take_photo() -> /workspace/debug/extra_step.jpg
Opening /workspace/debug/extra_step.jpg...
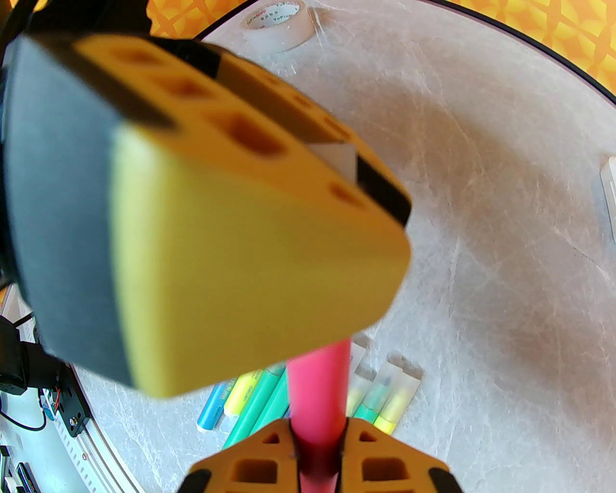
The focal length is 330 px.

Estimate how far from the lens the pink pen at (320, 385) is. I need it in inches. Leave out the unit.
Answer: 2.5
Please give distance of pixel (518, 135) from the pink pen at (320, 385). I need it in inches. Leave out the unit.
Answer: 11.7
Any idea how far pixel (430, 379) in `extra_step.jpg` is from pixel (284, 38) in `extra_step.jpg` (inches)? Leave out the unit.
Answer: 15.9
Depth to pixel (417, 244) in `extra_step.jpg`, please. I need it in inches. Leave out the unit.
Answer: 9.4
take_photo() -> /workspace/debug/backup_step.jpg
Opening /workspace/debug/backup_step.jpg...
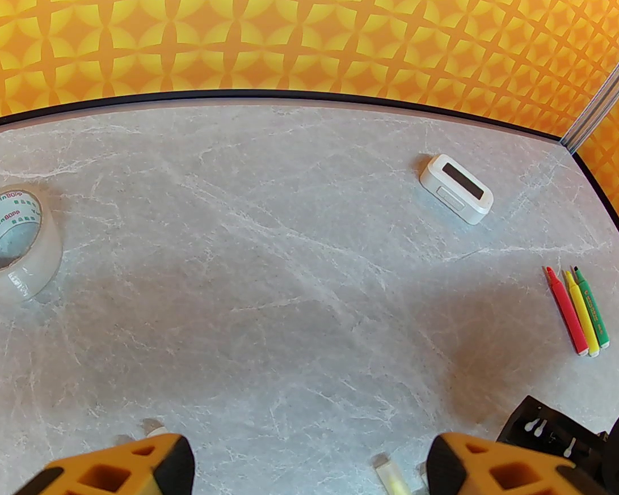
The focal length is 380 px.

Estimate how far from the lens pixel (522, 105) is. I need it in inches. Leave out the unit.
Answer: 23.5
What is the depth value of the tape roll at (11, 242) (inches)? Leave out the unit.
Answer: 10.3
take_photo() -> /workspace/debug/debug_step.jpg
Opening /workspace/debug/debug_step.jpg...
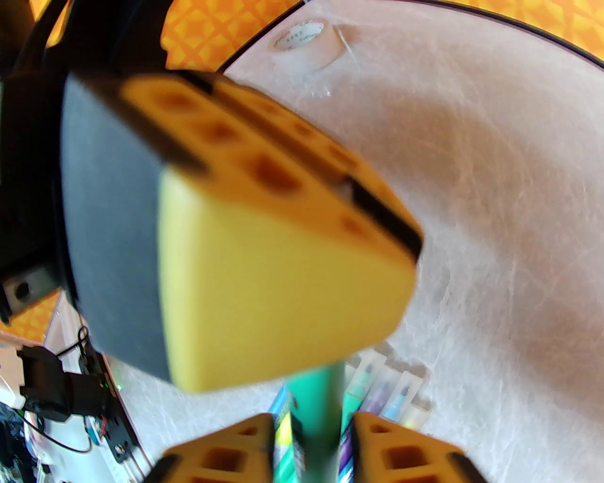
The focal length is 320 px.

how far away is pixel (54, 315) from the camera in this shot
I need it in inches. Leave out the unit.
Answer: 19.6
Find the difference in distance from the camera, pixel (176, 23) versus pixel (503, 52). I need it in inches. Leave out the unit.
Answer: 5.8
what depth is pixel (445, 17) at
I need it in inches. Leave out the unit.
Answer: 11.8
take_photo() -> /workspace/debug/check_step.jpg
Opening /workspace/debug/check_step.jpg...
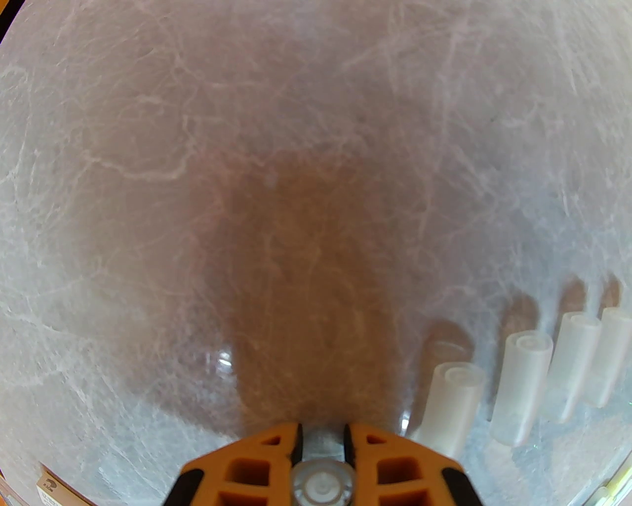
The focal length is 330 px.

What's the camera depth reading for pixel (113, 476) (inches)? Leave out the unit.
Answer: 4.1
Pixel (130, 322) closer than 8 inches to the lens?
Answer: yes
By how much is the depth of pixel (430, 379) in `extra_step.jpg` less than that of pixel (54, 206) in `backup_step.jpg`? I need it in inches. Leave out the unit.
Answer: 3.3
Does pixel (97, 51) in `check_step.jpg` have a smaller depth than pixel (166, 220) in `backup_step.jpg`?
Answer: yes
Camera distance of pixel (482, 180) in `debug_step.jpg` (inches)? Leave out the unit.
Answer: 8.7
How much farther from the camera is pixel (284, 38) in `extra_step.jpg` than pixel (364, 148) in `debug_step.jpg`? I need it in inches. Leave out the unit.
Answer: 1.9
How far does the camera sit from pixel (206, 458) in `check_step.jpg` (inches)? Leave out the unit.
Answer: 2.5
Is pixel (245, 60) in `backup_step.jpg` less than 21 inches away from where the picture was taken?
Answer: yes
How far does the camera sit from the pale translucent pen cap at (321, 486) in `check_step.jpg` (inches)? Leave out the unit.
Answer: 2.5
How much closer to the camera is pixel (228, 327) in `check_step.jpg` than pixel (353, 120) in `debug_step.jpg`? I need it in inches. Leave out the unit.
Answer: 8.4
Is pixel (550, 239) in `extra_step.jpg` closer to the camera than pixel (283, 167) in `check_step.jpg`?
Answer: no
